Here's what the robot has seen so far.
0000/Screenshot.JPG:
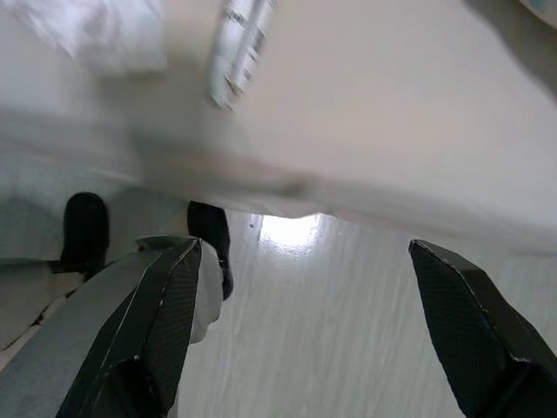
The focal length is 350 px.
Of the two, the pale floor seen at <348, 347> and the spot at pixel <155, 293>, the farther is the pale floor seen at <348, 347>.
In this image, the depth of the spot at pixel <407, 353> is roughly twenty-five inches.
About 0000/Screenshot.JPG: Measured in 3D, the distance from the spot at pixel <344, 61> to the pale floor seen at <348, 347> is twenty-two inches.
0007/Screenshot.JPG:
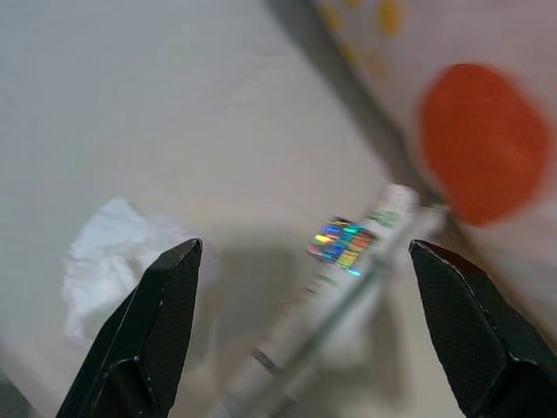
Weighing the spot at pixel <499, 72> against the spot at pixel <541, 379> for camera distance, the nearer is the spot at pixel <541, 379>.
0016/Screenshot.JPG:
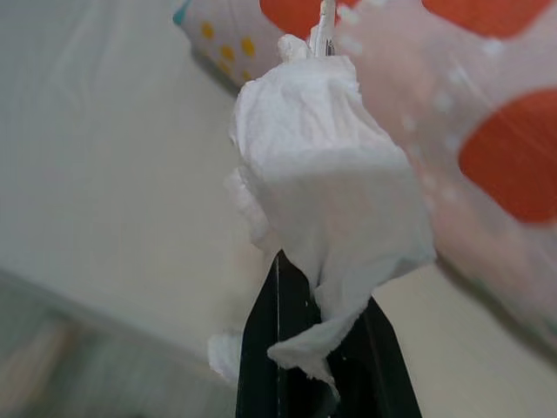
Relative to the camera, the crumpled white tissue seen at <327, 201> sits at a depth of three inches.
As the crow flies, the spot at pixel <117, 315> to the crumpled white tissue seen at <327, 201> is thirteen inches.
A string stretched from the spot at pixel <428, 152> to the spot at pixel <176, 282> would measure nine inches.
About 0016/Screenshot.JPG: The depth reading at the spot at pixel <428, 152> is nine inches.
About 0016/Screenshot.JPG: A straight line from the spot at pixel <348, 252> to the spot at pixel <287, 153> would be one inch long.
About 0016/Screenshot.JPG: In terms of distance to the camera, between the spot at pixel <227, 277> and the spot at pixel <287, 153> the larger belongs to the spot at pixel <227, 277>.
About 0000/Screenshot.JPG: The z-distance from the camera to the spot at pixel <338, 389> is twenty-five inches.
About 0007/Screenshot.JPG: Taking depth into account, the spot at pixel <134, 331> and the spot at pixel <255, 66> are ten inches apart.
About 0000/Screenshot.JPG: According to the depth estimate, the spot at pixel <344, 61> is seven inches from the camera.
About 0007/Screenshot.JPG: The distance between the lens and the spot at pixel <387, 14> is eight inches.
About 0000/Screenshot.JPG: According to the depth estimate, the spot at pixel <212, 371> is twenty-four inches from the camera.
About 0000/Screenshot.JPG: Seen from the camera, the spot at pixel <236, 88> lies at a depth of seven inches.
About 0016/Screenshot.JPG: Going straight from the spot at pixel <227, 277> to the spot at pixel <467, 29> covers ten inches.
